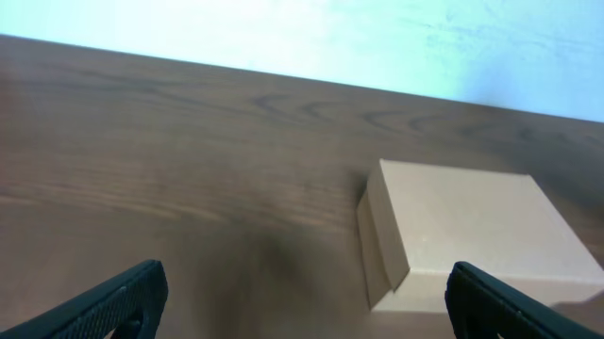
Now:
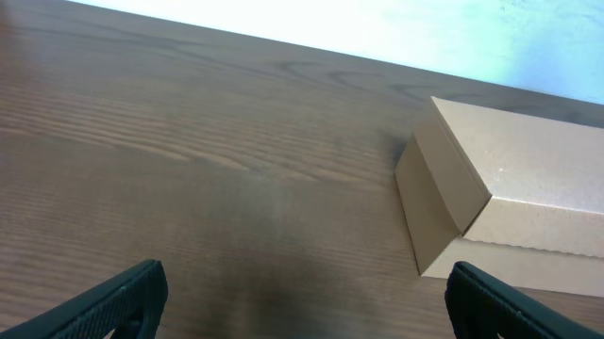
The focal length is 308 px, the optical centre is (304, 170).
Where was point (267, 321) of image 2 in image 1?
out of view
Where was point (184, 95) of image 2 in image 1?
[169, 146]
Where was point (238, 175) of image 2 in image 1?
[220, 228]
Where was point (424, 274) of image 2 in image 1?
[373, 309]
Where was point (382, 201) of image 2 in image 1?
[344, 241]
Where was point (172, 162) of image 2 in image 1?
[163, 220]
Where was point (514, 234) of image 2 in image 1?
[433, 289]
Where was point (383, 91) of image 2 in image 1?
[352, 122]
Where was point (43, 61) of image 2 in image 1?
[38, 120]
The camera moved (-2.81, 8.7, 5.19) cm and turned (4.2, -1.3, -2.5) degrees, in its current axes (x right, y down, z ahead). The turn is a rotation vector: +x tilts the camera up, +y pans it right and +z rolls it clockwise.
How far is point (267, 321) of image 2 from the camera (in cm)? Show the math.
Match in image 1: out of view, so can't triangulate
Depth ≈ 21.6 cm
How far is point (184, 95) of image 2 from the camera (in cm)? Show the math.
Match in image 1: (169, 146)
Lens distortion: small
Without the rotation = (169, 146) rotated by (-4.2, 1.3, 2.5) degrees = (178, 163)
Shift in y = 163 - 95 = 68 px
Pixels from centre = 163 - 170 = -7 px
Depth = (focal length * move down - pixels from centre * move ahead) / shift = (308 * 8.7 - (-7) * 5.19) / 68 = (2679.6 - (-36.33)) / 68 = 2715.93 / 68 = 39.9 cm
